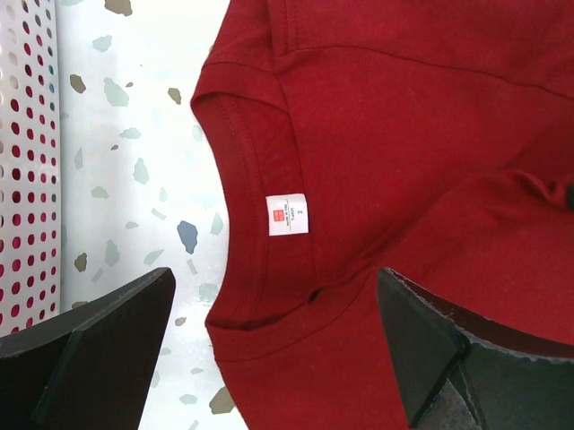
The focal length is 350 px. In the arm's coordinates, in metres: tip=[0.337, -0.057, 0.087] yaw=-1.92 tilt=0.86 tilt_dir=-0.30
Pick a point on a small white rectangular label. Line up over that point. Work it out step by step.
Small white rectangular label: pixel (288, 210)
Spot straight below the gripper: (284, 258)
Error right in the picture ~ 0.002 m
Error up in the picture ~ 0.029 m
Picture right, in the arm's axes = (cos(yaw), sin(yaw)) = (cos(-1.92), sin(-1.92)) = (-0.342, -0.940)
Picture up, in the arm's axes = (-sin(yaw), cos(yaw)) = (0.940, -0.342)
Move = error right * picture right + error up * picture up = 0.002 * (-0.342, -0.940) + 0.029 * (0.940, -0.342) = (0.027, -0.012) m
New position = tip + move = (0.337, -0.057) + (0.027, -0.012) = (0.364, -0.069) m
Distance to move = sqrt(0.027**2 + (-0.012)**2) = 0.030 m
Lined up before moving (within 0.02 m)? 0.030 >= 0.02, so no
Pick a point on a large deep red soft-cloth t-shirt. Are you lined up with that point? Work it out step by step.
Large deep red soft-cloth t-shirt: pixel (417, 118)
Spot straight below the gripper: (284, 258)
Error right in the picture ~ 0.082 m
Error up in the picture ~ 0.087 m
Picture right, in the arm's axes = (cos(yaw), sin(yaw)) = (cos(-1.92), sin(-1.92)) = (-0.342, -0.940)
Picture up, in the arm's axes = (-sin(yaw), cos(yaw)) = (0.940, -0.342)
Move = error right * picture right + error up * picture up = 0.082 * (-0.342, -0.940) + 0.087 * (0.940, -0.342) = (0.054, -0.107) m
New position = tip + move = (0.337, -0.057) + (0.054, -0.107) = (0.391, -0.164) m
Distance to move = sqrt(0.054**2 + (-0.107)**2) = 0.120 m
Lined up (within 0.02 m)? 0.120 >= 0.02, so no
